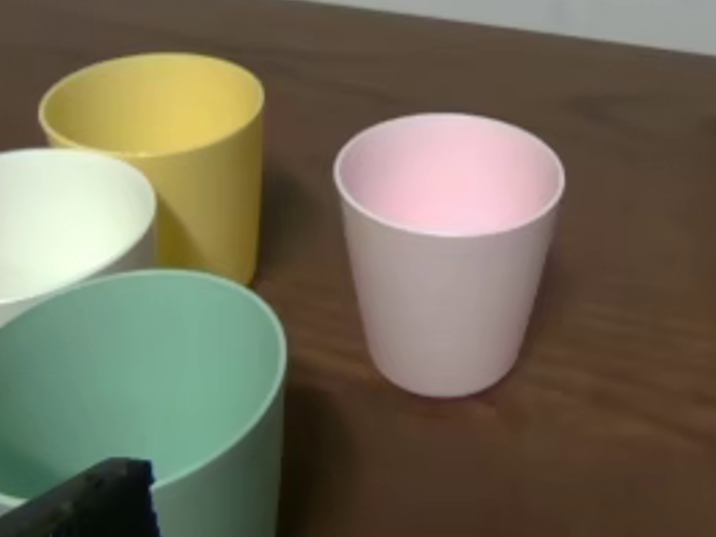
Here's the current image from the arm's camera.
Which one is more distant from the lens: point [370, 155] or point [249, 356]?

point [370, 155]

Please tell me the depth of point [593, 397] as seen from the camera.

33.4 cm

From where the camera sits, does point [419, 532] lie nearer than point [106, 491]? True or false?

false

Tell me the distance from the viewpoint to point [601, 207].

43.1 cm

